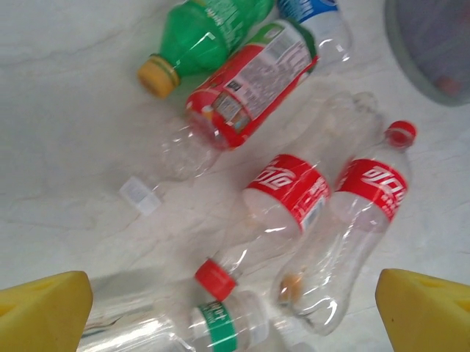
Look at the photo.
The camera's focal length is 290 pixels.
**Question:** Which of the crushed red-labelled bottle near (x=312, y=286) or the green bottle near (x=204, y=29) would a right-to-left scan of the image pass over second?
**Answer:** the green bottle

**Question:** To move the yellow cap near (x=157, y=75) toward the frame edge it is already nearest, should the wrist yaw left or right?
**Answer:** right

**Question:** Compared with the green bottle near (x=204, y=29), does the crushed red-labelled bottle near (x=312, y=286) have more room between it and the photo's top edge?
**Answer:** yes

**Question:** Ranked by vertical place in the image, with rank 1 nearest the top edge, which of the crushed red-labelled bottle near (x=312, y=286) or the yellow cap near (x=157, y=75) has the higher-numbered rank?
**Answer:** the crushed red-labelled bottle

